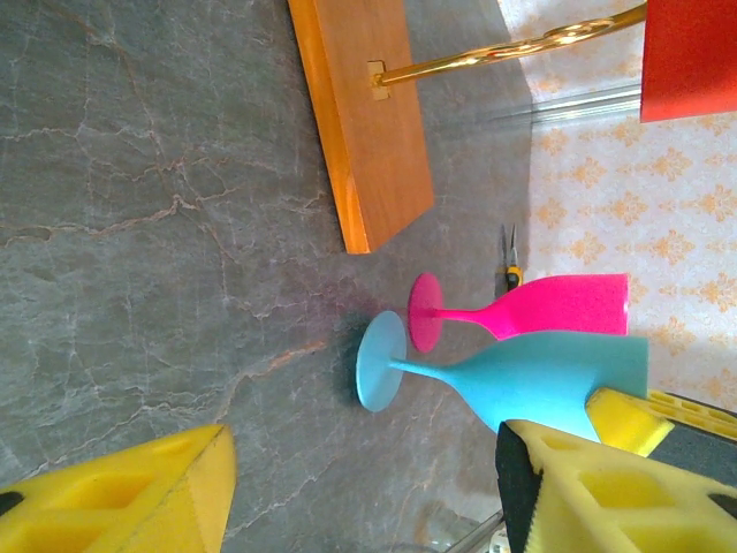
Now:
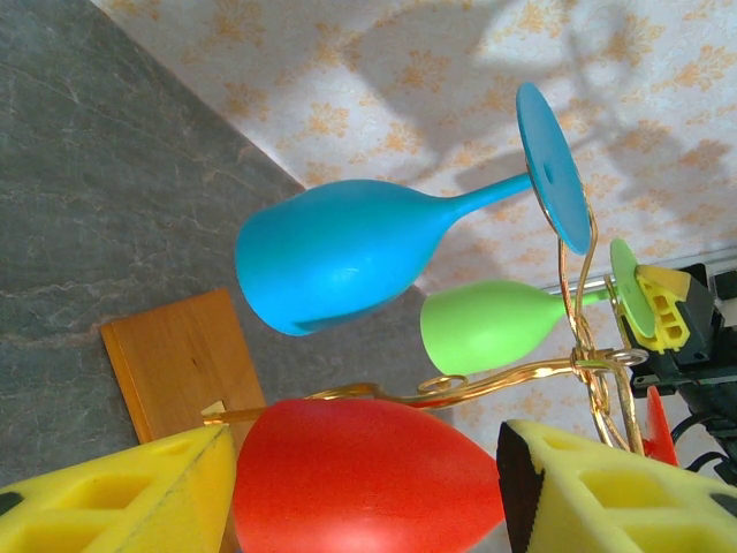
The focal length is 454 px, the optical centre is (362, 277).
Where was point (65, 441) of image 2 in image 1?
[234, 25]
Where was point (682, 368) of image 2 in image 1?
out of view
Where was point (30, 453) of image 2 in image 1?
[202, 16]
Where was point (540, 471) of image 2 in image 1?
on the gripper
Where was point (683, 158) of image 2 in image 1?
out of view
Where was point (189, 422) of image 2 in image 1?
[357, 67]
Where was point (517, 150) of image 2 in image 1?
out of view
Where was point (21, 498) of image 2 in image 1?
on the gripper
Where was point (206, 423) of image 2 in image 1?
[371, 80]
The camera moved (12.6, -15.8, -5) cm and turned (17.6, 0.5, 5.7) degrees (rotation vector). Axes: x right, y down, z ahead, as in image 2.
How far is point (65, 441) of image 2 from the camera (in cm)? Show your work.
Same point in image 1: (234, 25)
Lens distortion: small
Corrected for the turn = (234, 25) rotated by (-17.6, -0.5, -5.7) degrees = (228, 197)
Parallax in y = 197 - 441 = -244 px
Pixels from centre = 197 - 277 = -80 px
Depth = (focal length × move down - pixels from centre × move ahead) / parallax = (454 × (-15.8) - (-80) × (-5)) / (-244) = (-7173.2 - 400) / (-244) = -7573.2 / (-244) = 31.0 cm
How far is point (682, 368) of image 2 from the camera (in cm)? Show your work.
Same point in image 1: out of view, so can't triangulate
Depth ≈ 34.3 cm
